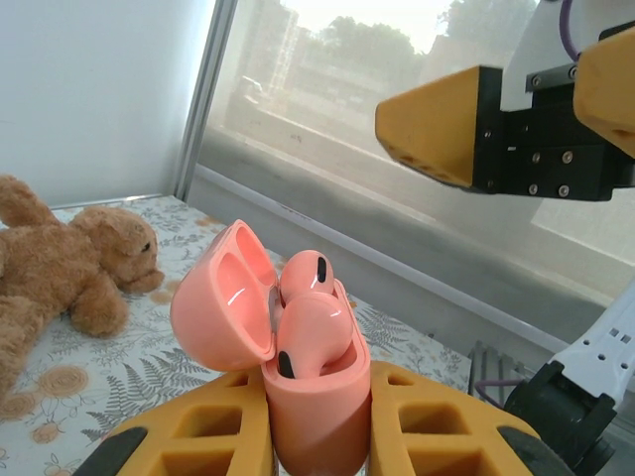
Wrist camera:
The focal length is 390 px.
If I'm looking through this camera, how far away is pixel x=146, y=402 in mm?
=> 375 millimeters
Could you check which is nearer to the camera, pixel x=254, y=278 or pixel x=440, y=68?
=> pixel x=254, y=278
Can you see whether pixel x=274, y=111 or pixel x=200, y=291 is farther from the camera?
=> pixel x=274, y=111
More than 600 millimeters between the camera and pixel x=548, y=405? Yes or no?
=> no
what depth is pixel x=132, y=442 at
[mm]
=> 62 millimeters
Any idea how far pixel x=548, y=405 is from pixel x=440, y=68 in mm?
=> 592 millimeters
